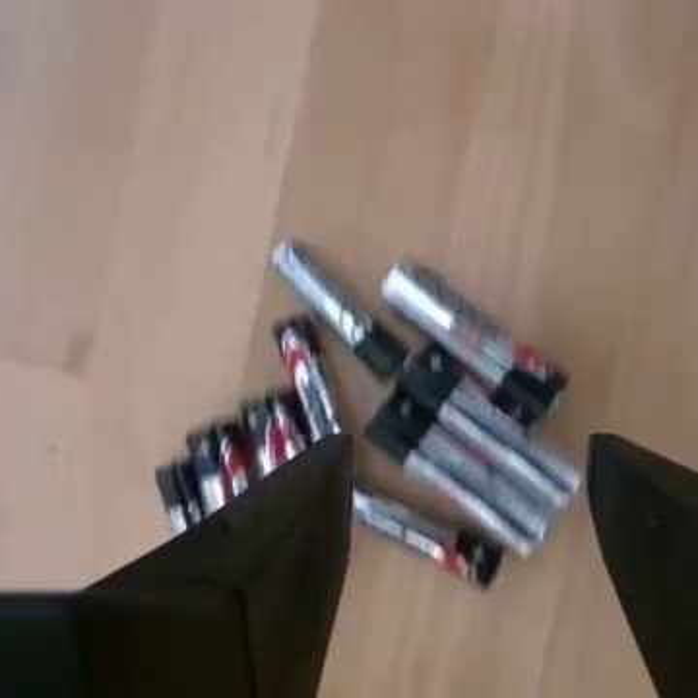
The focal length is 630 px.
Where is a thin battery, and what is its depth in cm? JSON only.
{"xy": [369, 340], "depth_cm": 15.3}
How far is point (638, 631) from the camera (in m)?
0.090
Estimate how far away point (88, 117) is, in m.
0.173
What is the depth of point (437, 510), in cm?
15.8
